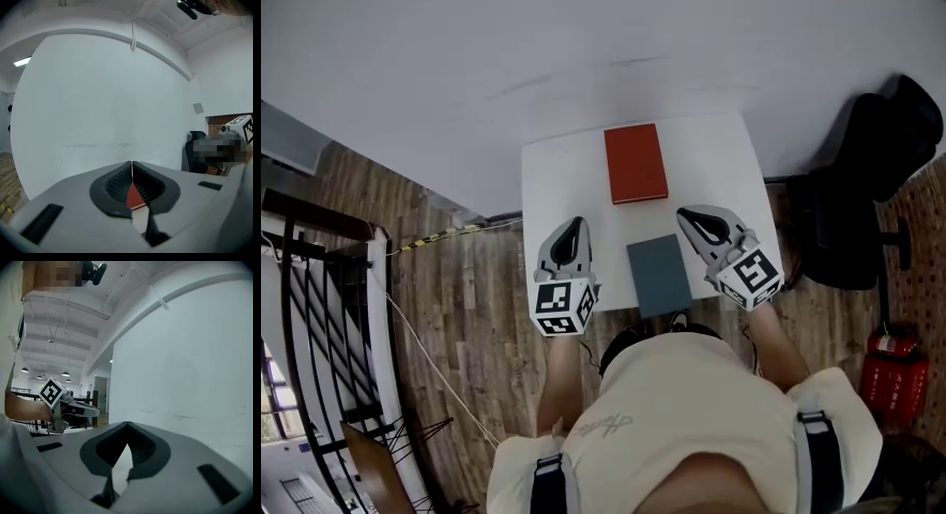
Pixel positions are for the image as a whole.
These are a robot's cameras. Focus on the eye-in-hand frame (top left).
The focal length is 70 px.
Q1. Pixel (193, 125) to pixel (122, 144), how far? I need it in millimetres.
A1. about 1210mm

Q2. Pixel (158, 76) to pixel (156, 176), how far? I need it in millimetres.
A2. about 922mm

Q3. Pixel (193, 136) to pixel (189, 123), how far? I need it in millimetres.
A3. about 212mm

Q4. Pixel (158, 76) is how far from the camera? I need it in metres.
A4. about 0.683m

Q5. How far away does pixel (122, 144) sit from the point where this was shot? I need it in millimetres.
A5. about 531mm

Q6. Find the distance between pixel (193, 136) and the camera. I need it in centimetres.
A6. about 79.3cm

